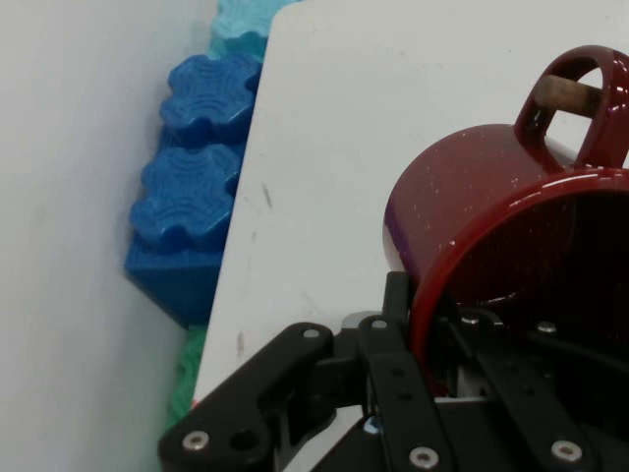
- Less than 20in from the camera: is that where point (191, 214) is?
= no
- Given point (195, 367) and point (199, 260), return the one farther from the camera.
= point (195, 367)
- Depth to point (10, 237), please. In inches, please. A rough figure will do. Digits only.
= 20
